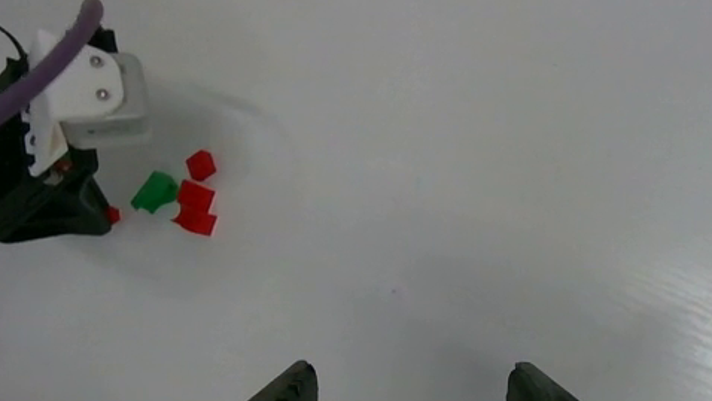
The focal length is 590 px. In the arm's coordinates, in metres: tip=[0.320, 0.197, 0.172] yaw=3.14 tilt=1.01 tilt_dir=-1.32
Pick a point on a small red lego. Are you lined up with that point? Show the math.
Small red lego: at (200, 164)
Where the gripper would land, going straight down: (541, 364)
Error right in the image ~ -0.232 m
Error up in the image ~ 0.142 m
Image right, in the arm's axes = (cos(yaw), sin(yaw)) = (cos(3.14), sin(3.14)) = (-1.000, 0.002)
Image up, in the arm's axes = (-sin(yaw), cos(yaw)) = (-0.002, -1.000)
Move = error right * image right + error up * image up = -0.232 * (-1.000, 0.002) + 0.142 * (-0.002, -1.000) = (0.232, -0.142) m
New position = tip + move = (0.320, 0.197) + (0.232, -0.142) = (0.552, 0.055) m
Length of the move = sqrt(0.232**2 + (-0.142)**2) = 0.272 m
Lined up (within 0.02 m)? 0.272 >= 0.02, so no
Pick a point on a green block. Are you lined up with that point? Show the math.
Green block: at (161, 190)
Where the gripper would land, going straight down: (541, 364)
Error right in the image ~ -0.259 m
Error up in the image ~ 0.125 m
Image right, in the arm's axes = (cos(yaw), sin(yaw)) = (cos(3.14), sin(3.14)) = (-1.000, 0.002)
Image up, in the arm's axes = (-sin(yaw), cos(yaw)) = (-0.002, -1.000)
Move = error right * image right + error up * image up = -0.259 * (-1.000, 0.002) + 0.125 * (-0.002, -1.000) = (0.259, -0.126) m
New position = tip + move = (0.320, 0.197) + (0.259, -0.126) = (0.579, 0.071) m
Length of the move = sqrt(0.259**2 + (-0.126)**2) = 0.288 m
Lined up (within 0.02 m)? 0.288 >= 0.02, so no
